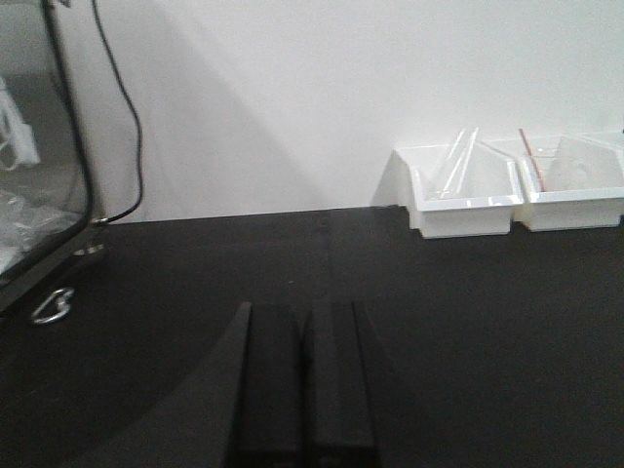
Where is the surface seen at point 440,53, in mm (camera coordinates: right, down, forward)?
(248, -283, 861)

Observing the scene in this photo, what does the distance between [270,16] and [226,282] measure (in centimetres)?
49.0

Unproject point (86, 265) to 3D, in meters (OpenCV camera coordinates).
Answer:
(-0.337, 0.085, 0.758)

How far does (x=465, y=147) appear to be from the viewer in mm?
888

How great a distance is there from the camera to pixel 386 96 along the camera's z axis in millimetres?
886

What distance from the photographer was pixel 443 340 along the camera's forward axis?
0.48 m

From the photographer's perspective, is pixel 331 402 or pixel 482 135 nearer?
pixel 331 402

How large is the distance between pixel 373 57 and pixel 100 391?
690mm

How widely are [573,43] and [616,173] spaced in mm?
274

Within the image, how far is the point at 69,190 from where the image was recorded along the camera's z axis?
2.460ft

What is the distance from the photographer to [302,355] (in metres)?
0.10

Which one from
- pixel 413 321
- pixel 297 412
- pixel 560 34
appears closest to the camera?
pixel 297 412

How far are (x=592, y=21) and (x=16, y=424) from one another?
100.2 cm

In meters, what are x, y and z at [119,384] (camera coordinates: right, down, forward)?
(-0.169, 0.161, 0.450)

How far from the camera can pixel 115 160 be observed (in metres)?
0.94

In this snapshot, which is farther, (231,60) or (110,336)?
(231,60)

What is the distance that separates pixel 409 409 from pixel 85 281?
2.324 ft

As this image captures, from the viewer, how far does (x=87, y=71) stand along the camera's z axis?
0.90 meters

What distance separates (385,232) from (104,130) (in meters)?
0.56

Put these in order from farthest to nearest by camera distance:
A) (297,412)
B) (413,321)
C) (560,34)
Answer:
(560,34)
(413,321)
(297,412)

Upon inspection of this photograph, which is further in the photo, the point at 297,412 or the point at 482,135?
the point at 482,135

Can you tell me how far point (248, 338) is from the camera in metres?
0.10

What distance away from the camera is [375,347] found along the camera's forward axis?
98 millimetres
